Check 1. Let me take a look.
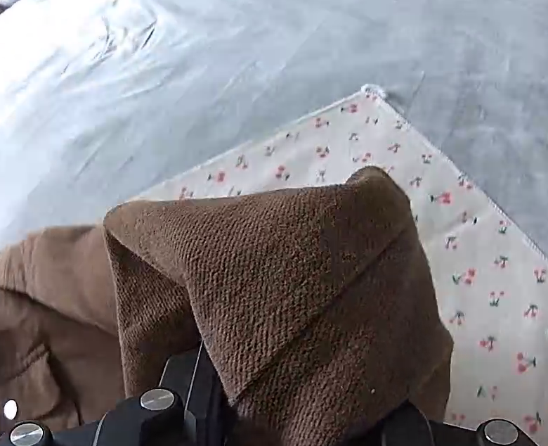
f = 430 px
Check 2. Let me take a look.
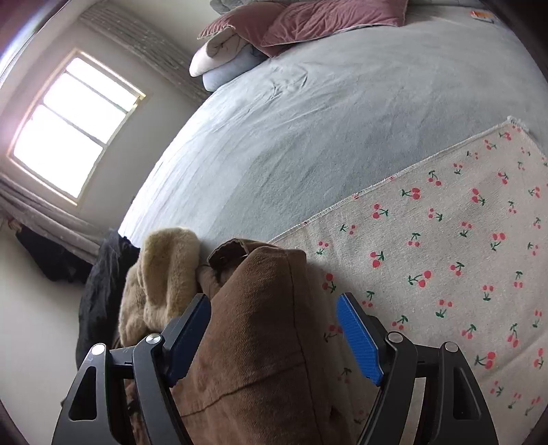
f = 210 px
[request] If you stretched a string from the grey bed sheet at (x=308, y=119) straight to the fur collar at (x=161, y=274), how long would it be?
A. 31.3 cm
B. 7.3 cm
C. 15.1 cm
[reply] A.
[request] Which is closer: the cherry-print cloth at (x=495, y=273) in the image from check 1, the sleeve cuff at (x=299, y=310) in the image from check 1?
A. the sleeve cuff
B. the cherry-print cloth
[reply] A.
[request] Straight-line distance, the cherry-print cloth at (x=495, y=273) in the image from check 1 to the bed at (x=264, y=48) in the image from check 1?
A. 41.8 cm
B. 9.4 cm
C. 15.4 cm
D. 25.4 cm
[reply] A.
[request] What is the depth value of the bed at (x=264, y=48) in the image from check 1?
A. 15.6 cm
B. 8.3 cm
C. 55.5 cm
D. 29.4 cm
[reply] C.
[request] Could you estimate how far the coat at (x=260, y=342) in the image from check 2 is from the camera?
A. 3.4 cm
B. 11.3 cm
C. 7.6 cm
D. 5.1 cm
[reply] B.
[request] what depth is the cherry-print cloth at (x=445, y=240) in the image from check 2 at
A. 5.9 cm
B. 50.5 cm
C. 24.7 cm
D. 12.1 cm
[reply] D.
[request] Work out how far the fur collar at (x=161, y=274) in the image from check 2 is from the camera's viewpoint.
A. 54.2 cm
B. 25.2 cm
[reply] B.
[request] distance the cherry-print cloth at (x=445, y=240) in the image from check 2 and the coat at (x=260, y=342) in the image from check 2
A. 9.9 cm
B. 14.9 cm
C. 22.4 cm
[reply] B.
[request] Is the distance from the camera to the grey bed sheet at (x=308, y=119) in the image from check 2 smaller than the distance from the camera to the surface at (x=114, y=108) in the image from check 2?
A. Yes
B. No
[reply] A.
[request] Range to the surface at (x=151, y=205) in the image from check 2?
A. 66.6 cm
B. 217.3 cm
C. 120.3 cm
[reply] A.
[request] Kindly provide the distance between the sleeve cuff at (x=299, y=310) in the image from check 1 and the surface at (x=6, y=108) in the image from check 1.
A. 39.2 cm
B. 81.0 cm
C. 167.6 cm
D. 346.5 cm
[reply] B.
